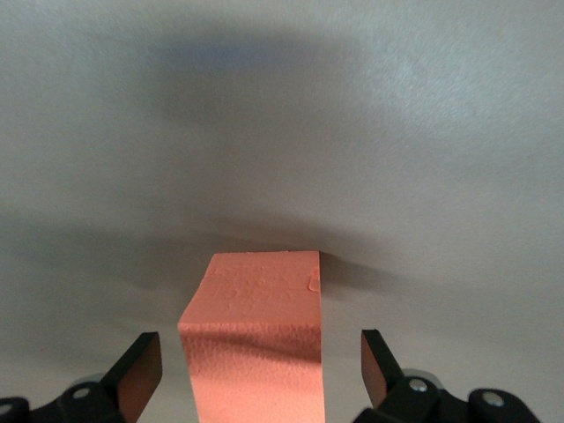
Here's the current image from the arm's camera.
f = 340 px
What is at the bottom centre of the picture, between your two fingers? It's a salmon-orange block with a slightly rough surface.
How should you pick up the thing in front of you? Centre it, then close gently on opposite sides.
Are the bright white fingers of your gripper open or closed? They're open, but they're black with brownish inner faces rather than bright white.
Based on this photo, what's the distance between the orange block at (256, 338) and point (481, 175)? approximately 13.0 centimetres
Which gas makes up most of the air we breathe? Nitrogen
